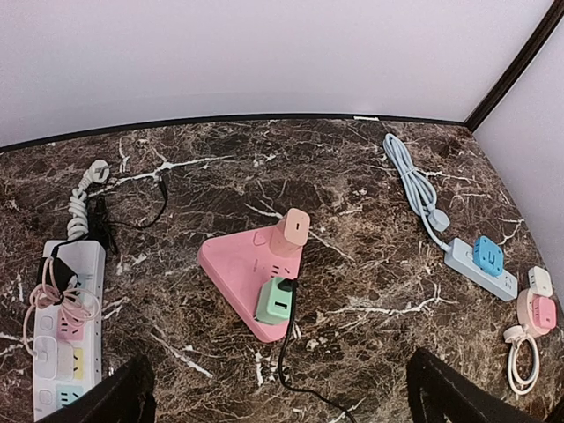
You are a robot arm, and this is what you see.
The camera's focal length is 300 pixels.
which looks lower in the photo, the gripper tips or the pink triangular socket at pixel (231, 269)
The gripper tips
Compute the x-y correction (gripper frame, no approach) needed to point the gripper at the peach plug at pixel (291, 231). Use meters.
Right 0.014 m, down 0.063 m
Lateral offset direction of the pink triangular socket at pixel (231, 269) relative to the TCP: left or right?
Left
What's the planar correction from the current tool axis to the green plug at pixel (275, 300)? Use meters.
Left 0.003 m, down 0.101 m
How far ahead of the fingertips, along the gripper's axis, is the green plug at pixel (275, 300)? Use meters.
0.156 m
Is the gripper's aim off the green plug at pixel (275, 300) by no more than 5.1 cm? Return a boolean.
False
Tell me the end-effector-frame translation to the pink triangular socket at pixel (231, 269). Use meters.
Left 0.050 m, down 0.099 m, forward 0.206 m
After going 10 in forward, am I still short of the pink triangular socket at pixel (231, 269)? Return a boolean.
False
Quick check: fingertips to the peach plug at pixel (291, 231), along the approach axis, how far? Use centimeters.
22.5 cm
